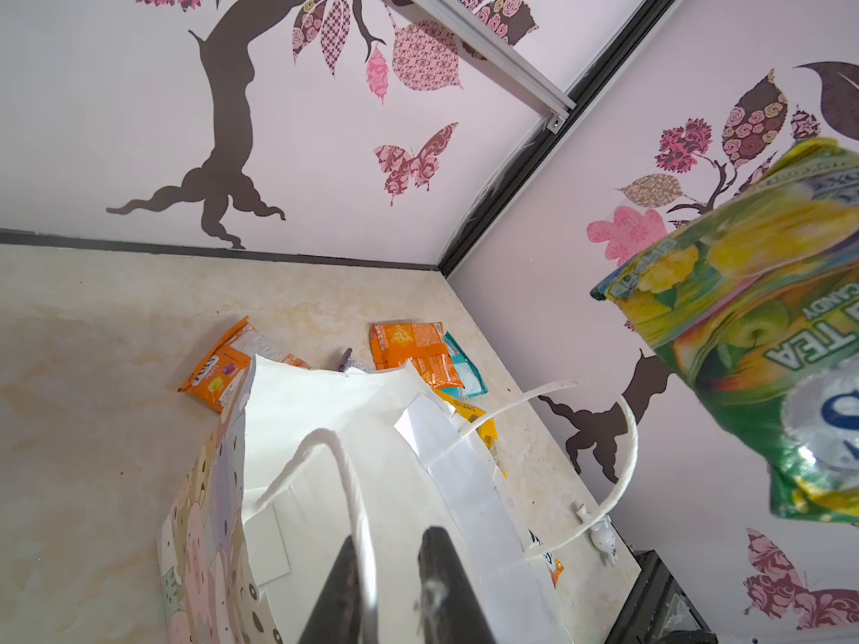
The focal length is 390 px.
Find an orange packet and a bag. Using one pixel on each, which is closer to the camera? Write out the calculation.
Orange packet: pixel (400, 342), depth ≈ 67.7 cm
Bag: pixel (244, 574), depth ≈ 15.4 cm
Compare the depths: 15.4 < 67.7
Closer: bag
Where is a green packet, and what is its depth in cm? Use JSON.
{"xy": [787, 300], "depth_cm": 16.2}
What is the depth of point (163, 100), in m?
0.46
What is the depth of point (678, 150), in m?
0.70
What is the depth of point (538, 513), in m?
0.66
